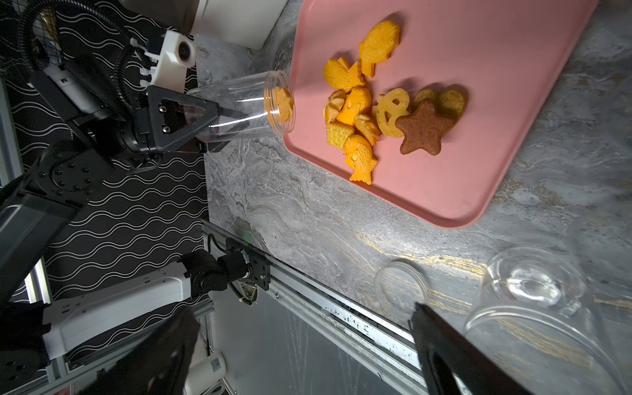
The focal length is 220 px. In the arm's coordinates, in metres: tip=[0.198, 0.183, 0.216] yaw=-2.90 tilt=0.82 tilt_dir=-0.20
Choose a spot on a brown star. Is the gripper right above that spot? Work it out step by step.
Brown star: pixel (422, 131)
Where the gripper would land: (437, 224)
Gap right in the picture ~ -0.013 m
Gap up in the picture ~ 0.090 m
Picture right, in the arm's axes = (cos(yaw), sin(yaw)) = (cos(-2.90), sin(-2.90)) = (-0.971, -0.239)
Picture up, in the arm's axes = (-sin(yaw), cos(yaw)) = (0.239, -0.971)
Move = gap right * picture right + gap up * picture up = -0.013 * (-0.971, -0.239) + 0.090 * (0.239, -0.971) = (0.034, -0.084) m
New position = tip + move = (0.198, 0.183) + (0.034, -0.084) = (0.232, 0.099) m
Length of the move = sqrt(0.034**2 + (-0.084)**2) = 0.091 m
Lined up (within 0.02 m)? 0.091 >= 0.02, so no
